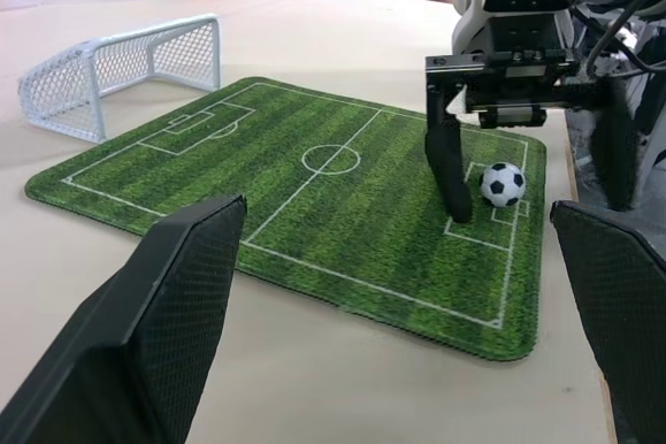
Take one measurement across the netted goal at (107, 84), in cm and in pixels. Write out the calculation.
Physical size ≈ 13.8 cm
Opposite edges: (27, 121), (219, 33)
Size in pixels = √((219 - 27)² + (121 - 33)²) = 211 px
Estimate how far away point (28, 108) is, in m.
0.27
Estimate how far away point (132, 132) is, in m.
0.27
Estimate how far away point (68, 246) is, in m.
0.19
